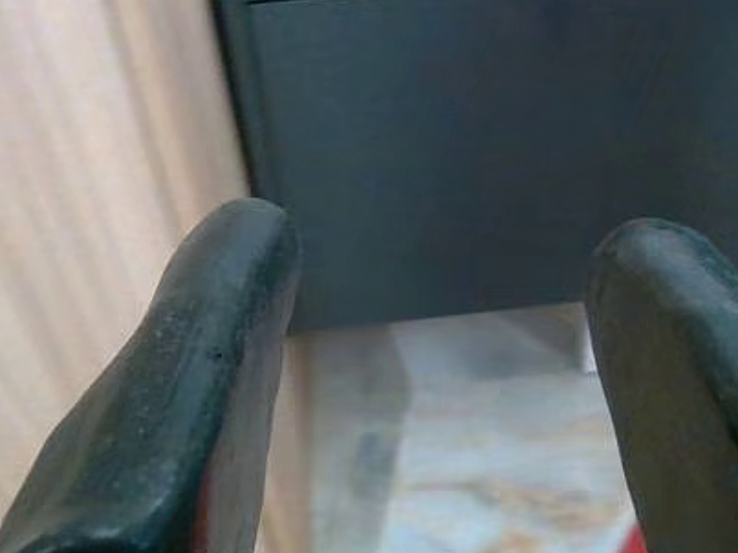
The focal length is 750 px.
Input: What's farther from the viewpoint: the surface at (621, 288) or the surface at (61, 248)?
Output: The surface at (61, 248)
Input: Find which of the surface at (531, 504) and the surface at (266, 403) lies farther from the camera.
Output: The surface at (531, 504)
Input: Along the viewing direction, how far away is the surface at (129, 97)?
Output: 38.3 centimeters
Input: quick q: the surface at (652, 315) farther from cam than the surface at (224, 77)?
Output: No
